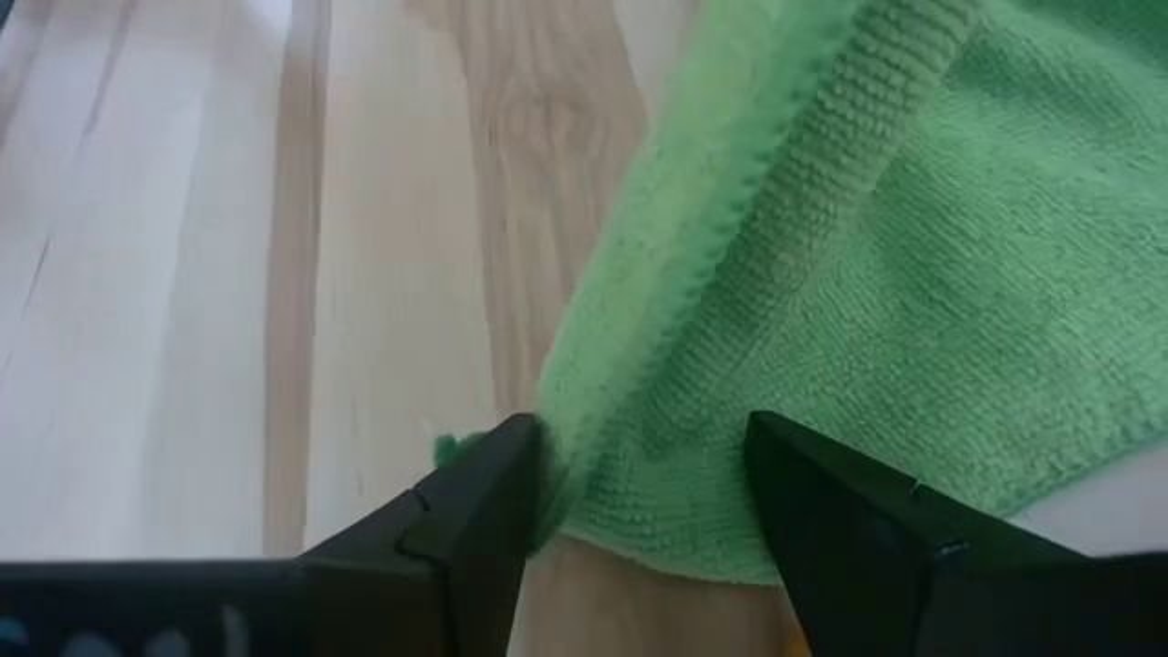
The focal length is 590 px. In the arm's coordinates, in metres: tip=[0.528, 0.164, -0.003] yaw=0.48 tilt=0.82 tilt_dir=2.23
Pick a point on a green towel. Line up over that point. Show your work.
Green towel: pixel (878, 271)
Spot straight below the gripper: (642, 434)
Offset right in the picture ≈ 0.049 m
Offset up in the picture ≈ 0.033 m
Picture right, in the arm's axes = (cos(yaw), sin(yaw)) = (cos(0.48), sin(0.48)) = (0.887, 0.462)
Picture up, in the arm's axes = (-sin(yaw), cos(yaw)) = (-0.462, 0.887)
Move = offset right × picture right + offset up × picture up = 0.049 × (0.887, 0.462) + 0.033 × (-0.462, 0.887) = (0.028, 0.052) m
New position = tip + move = (0.528, 0.164) + (0.028, 0.052) = (0.556, 0.216) m
Distance to move = √(0.028² + 0.052²) = 0.059 m
Lined up already (within 0.02 m)? 0.059 ≥ 0.02, so no
